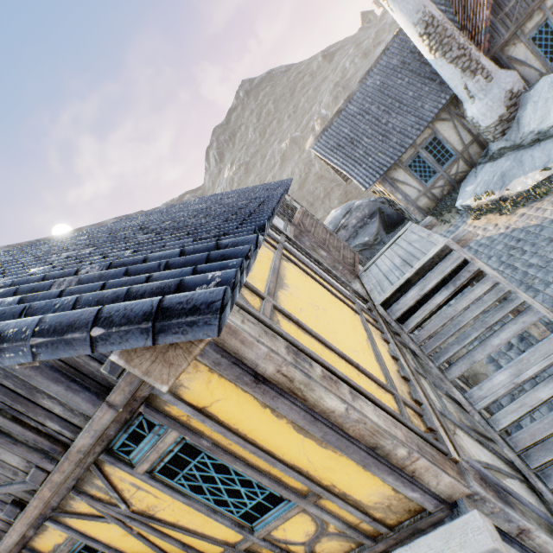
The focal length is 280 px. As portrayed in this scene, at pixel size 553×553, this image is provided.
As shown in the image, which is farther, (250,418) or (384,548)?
(384,548)

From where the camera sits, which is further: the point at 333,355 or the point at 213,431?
the point at 333,355

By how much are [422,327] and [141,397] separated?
7977mm

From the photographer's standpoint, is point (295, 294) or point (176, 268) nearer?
point (176, 268)

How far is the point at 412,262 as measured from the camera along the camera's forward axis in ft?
18.1

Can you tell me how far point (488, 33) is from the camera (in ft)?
30.6

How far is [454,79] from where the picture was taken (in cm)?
971

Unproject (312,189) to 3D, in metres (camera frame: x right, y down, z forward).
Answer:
(6.19, -15.00, 47.75)

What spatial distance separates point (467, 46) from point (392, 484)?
41.8 ft

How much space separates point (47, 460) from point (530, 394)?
18.3 ft

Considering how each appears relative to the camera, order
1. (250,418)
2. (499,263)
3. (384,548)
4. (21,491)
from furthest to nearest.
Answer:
(499,263) → (384,548) → (21,491) → (250,418)

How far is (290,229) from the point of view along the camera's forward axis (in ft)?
20.9

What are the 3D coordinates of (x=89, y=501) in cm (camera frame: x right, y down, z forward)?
(-192, 231, 284)

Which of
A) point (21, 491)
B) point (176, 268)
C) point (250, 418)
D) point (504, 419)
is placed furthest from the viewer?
point (504, 419)

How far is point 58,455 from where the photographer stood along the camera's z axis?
7.45ft

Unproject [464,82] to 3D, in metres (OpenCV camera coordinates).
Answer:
(6.54, -6.75, 9.62)

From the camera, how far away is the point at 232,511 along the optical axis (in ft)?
9.16

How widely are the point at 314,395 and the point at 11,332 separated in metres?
1.91

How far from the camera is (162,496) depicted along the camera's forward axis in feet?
9.14

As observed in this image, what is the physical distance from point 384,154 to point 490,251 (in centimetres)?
572

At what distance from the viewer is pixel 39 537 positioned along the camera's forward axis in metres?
3.23

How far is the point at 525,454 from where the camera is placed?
12.1ft

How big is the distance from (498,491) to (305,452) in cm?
210
